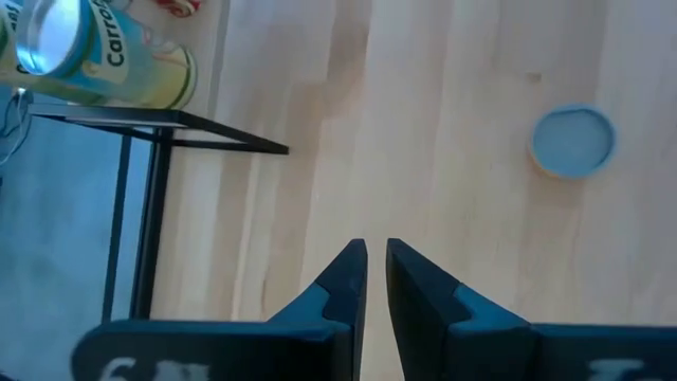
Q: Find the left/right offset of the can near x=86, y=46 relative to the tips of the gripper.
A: To line the gripper up with the can near x=86, y=46, it needs to move 18.1cm left.
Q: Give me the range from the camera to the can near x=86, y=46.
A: The depth of the can near x=86, y=46 is 22.6cm.
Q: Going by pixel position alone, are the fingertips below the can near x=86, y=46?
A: Yes.
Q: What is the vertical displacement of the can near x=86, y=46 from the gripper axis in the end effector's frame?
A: The up/down move of the end effector in its own frame that lines it up with the can near x=86, y=46 is 7.1cm up.
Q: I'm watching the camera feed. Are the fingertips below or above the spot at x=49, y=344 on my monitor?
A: The fingertips appear above the spot at x=49, y=344 in the image.
